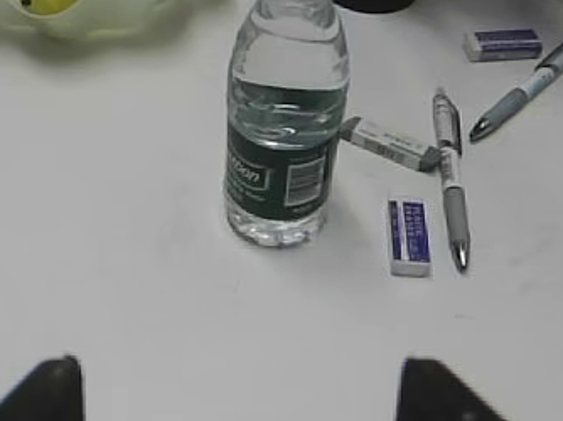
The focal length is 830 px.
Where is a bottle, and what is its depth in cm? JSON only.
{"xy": [289, 78], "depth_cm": 37.1}
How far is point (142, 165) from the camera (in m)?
0.493
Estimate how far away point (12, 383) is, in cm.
39.4
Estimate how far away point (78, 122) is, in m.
0.519
